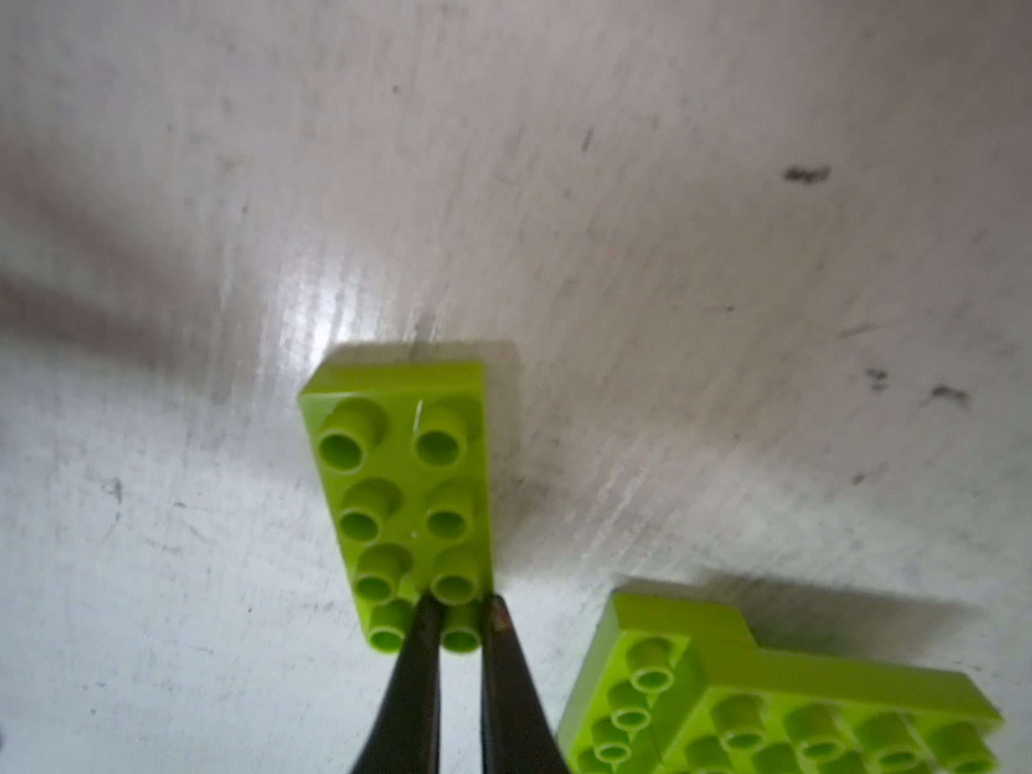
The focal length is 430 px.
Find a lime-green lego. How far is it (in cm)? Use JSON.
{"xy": [394, 420], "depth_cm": 7.8}
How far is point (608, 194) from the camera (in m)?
0.07
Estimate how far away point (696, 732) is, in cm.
9.9
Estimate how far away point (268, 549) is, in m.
0.10
